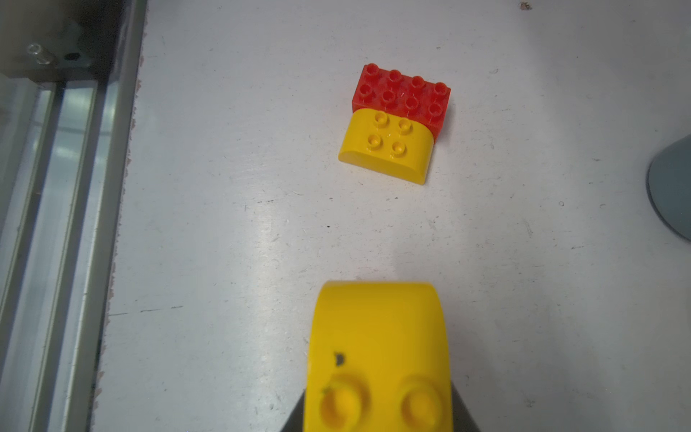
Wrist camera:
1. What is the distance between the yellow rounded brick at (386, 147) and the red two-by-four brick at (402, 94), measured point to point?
Approx. 4.1 centimetres
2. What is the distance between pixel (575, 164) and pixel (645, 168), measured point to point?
Approx. 5.3 centimetres
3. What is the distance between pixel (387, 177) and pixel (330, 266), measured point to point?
Approx. 7.0 centimetres
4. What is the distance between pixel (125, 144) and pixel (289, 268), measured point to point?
Approx. 14.9 centimetres
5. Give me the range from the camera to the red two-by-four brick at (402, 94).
Approx. 16.9 centimetres
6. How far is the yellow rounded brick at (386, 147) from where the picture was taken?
Approx. 15.9 centimetres
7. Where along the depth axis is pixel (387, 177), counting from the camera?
Approx. 17.2 centimetres
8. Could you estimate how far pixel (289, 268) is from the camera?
Approx. 15.5 centimetres
